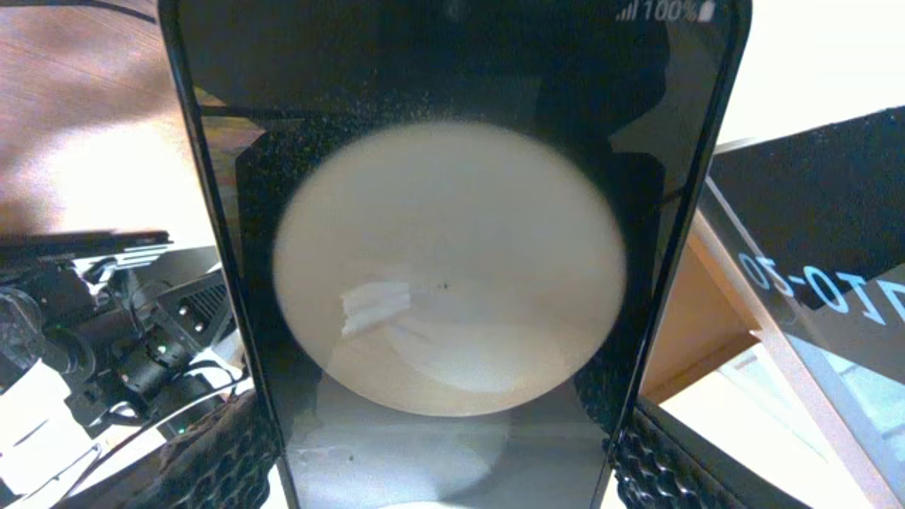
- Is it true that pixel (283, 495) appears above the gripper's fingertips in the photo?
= no
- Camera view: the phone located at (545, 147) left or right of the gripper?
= right
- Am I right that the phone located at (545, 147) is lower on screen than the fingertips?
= no
